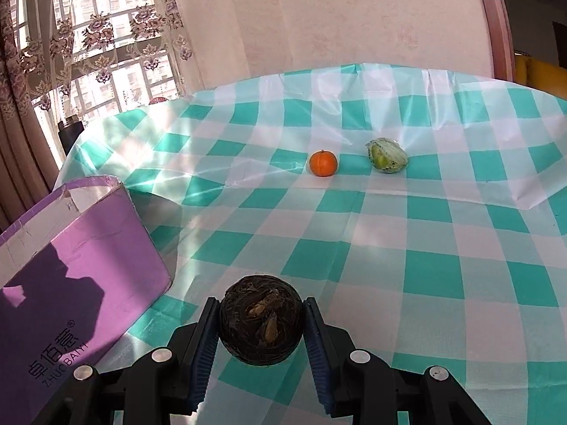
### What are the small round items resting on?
A cloth-like sheet covering

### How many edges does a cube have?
Twelve edges

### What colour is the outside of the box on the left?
The outside of the box is purple.

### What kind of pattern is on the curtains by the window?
A floral pattern

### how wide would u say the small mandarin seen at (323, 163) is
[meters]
0.048 m

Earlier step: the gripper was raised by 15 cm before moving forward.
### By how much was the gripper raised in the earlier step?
15 cm

